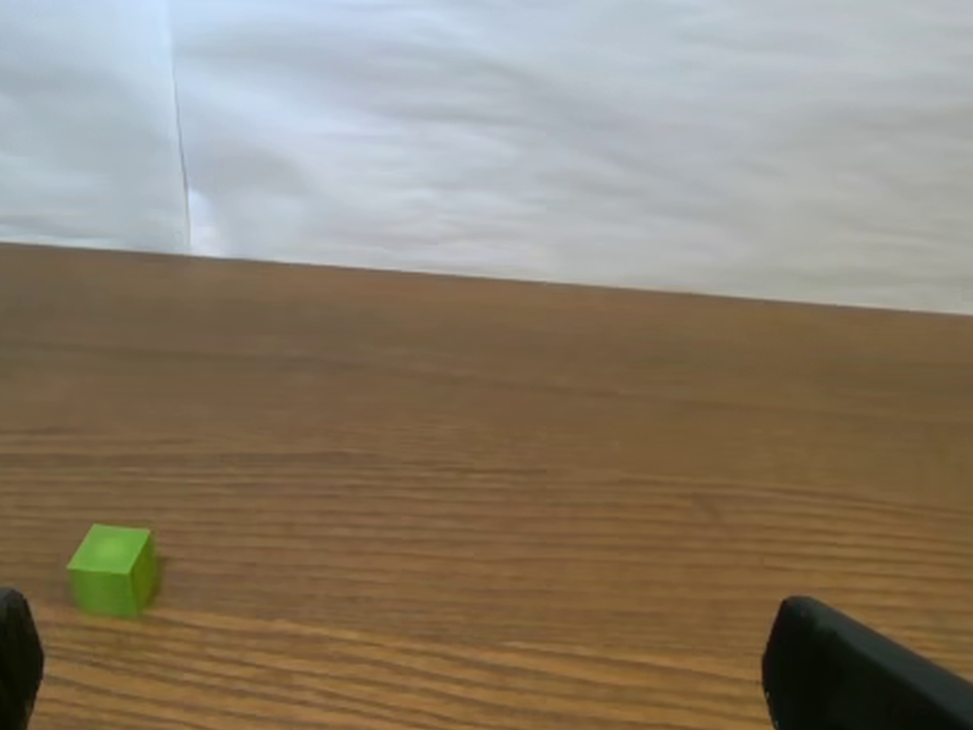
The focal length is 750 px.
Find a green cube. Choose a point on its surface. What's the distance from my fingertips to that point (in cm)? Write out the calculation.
Where the fingertips would meet: at (400, 635), depth ≈ 9.9 cm
Green cube: at (112, 565), depth ≈ 30.2 cm
Forward = object depth − fingertip depth = 30.2 − 9.9 = 20.3 cm
Right of the fingertips ≈ -11.7 cm
Down from the fingertips ≈ 3.4 cm
Straight-line distance = √(forward² + right² + down²) = √(20.3² + (-11.7)² + 3.4²) = 23.7 cm
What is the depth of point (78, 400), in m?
0.454
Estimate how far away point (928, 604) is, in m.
0.340
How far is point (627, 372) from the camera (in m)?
0.511
